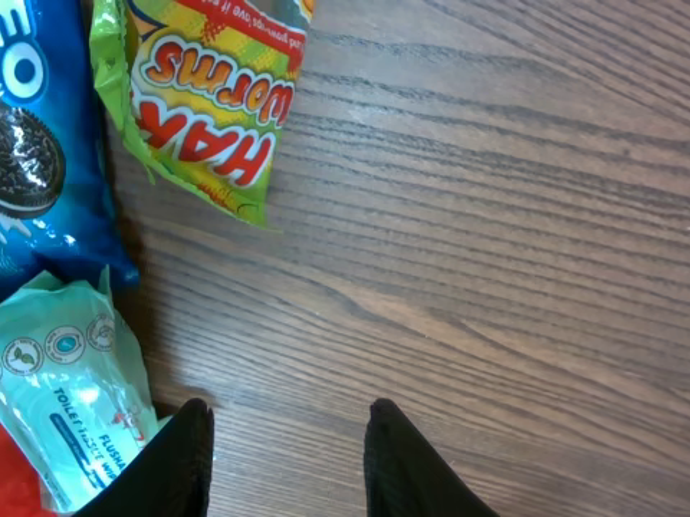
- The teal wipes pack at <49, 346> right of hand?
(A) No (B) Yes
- (A) No
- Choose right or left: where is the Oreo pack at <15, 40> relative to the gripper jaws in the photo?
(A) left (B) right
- (A) left
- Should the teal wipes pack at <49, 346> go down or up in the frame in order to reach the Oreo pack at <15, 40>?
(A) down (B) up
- (B) up
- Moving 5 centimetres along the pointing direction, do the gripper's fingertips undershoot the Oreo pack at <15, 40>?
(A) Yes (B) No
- (A) Yes
